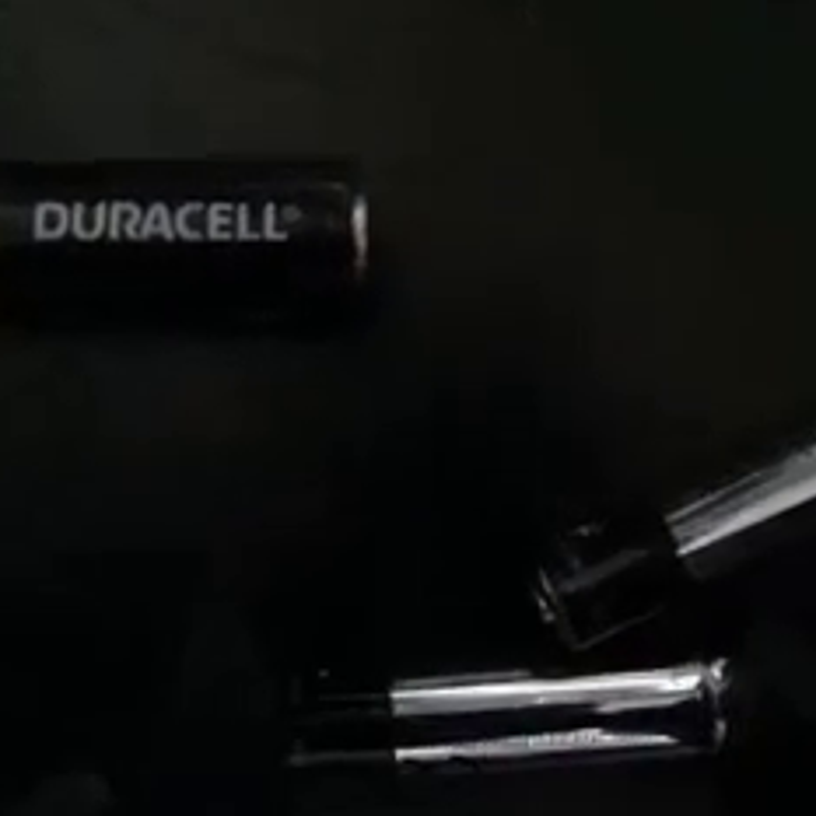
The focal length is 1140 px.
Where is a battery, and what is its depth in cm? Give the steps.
Location: (215, 239)
Edge pixels: (78, 162), (78, 323)
Apparent span = 323 − 162 = 161 px
Real span ≈ 1.3 cm
Depth = focal length × real span / apparent span = 1140 × 1.3 / 161 = 9.2 cm
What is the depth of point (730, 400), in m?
0.10
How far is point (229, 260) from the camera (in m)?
0.09
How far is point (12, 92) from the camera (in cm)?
10.5
